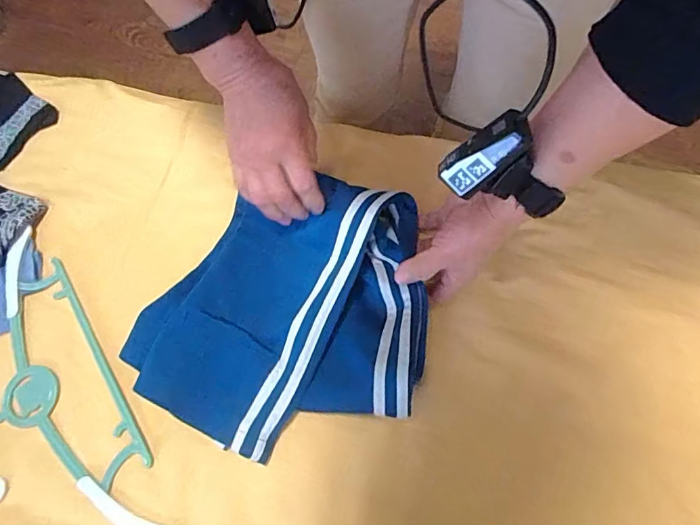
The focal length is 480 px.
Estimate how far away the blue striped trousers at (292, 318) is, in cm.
44.5
